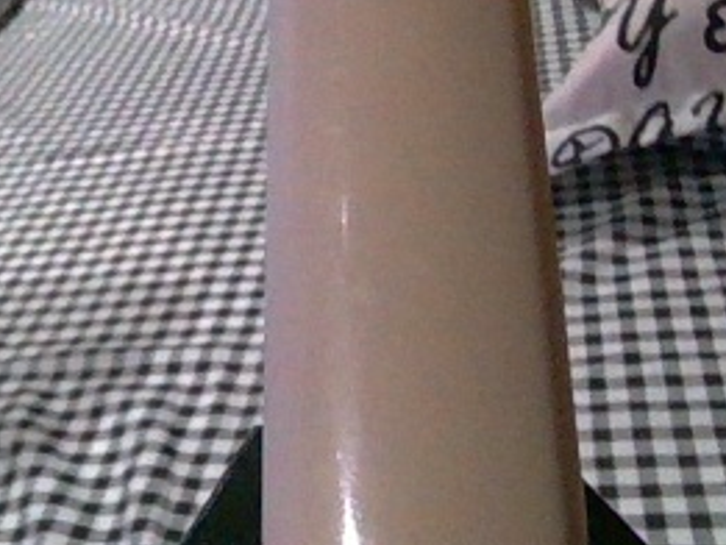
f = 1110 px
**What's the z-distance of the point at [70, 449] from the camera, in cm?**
68.4 centimetres

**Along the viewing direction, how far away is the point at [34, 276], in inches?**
34.1 inches

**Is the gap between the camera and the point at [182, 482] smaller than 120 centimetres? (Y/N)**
Y

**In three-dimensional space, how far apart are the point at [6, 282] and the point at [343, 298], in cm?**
83.3 centimetres

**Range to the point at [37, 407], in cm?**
72.3 centimetres

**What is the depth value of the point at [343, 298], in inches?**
3.2 inches

